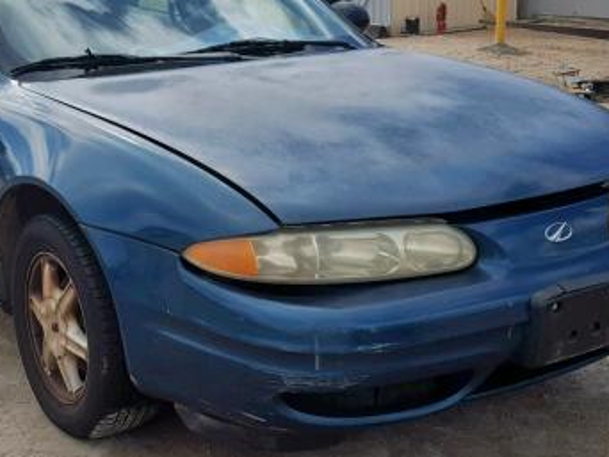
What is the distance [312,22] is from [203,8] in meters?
0.46

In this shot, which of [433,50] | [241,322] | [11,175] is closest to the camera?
[241,322]

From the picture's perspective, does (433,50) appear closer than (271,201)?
No

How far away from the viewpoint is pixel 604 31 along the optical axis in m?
14.2

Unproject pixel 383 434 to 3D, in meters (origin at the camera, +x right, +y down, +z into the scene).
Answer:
(0.23, 0.61, 3.30)

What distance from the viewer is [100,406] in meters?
2.99

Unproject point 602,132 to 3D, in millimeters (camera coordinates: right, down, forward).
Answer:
(845, -274, 3202)

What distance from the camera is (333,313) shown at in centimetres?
248

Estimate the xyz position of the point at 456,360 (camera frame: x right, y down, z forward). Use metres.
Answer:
(0.35, 0.30, 2.58)

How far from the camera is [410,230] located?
8.56ft

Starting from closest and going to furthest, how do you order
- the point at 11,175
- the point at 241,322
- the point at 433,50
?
1. the point at 241,322
2. the point at 11,175
3. the point at 433,50

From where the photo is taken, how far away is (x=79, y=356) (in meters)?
3.10

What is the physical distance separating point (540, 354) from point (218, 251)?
2.68ft

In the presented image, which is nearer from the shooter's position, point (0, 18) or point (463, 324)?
point (463, 324)

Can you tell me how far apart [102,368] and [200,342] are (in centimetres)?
45

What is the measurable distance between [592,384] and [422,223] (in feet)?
4.39

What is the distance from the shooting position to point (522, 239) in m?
2.69

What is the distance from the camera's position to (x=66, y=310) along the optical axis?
3.08 metres

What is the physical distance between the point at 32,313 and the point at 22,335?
0.11 m

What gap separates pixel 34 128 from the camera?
311cm

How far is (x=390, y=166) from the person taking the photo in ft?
9.00

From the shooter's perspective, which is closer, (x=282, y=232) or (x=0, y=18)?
(x=282, y=232)

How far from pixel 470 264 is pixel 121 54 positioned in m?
1.46
